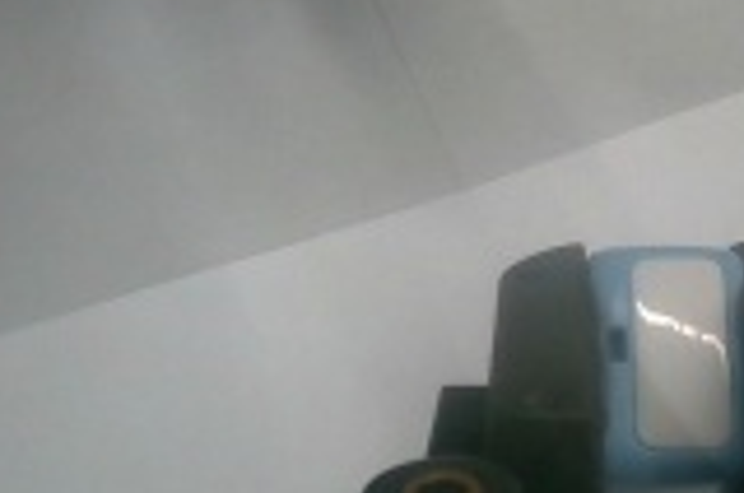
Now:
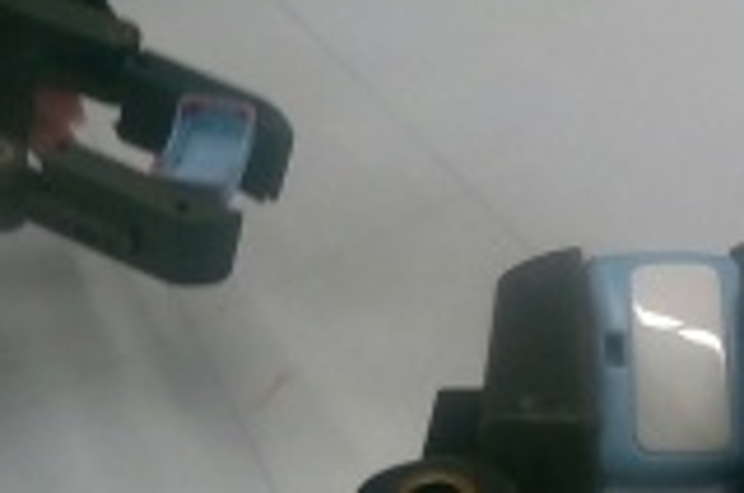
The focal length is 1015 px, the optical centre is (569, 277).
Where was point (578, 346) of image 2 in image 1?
on the gripper
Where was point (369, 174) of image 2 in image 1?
out of view
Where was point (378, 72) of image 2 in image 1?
out of view
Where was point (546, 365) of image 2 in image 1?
on the gripper
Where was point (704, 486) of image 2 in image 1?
on the gripper
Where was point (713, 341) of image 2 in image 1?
moved
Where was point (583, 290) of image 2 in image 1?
on the gripper
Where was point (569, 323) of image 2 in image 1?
on the gripper
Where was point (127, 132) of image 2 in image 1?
out of view
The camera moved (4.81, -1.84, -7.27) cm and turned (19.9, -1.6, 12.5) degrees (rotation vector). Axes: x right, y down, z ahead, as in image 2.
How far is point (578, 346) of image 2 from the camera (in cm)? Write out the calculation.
Match in image 1: it moves with the camera, so can't triangulate
Estimated depth ~ 8.4 cm
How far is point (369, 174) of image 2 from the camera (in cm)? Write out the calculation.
Match in image 1: out of view, so can't triangulate
Estimated depth ~ 33.2 cm
